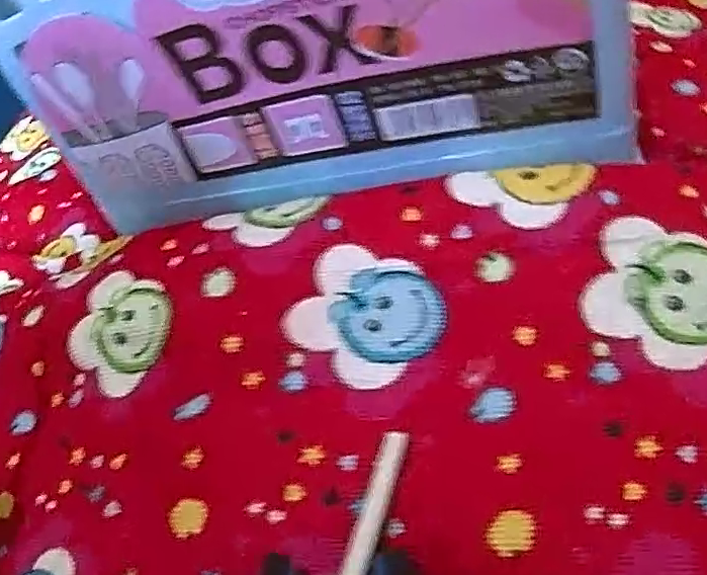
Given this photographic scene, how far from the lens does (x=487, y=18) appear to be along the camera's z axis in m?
0.14

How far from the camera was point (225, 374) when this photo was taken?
0.15 m

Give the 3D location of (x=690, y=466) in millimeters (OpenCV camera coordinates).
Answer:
(68, 33, 108)

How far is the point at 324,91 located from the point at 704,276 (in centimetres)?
10.7

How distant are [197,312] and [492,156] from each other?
93mm

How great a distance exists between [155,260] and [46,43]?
78 mm

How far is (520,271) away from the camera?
0.15m

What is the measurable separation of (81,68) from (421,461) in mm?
145

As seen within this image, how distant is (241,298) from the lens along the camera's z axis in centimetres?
16.5

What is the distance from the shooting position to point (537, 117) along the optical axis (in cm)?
16.3

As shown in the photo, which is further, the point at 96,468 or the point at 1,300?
the point at 1,300

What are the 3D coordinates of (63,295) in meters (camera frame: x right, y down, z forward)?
(-0.097, -0.001, 0.192)

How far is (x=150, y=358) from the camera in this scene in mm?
166

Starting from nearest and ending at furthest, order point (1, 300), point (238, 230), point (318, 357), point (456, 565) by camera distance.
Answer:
point (456, 565)
point (318, 357)
point (238, 230)
point (1, 300)

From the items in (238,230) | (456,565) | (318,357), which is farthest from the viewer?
(238,230)

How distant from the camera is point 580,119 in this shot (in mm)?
162

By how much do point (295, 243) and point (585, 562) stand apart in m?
0.11

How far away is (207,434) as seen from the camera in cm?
14.5

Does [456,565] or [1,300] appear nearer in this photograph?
[456,565]

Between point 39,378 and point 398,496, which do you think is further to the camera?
point 39,378

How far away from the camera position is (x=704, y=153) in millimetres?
175

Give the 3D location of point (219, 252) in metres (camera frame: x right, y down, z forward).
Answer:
(-0.038, -0.011, 0.176)

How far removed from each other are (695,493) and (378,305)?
88 mm
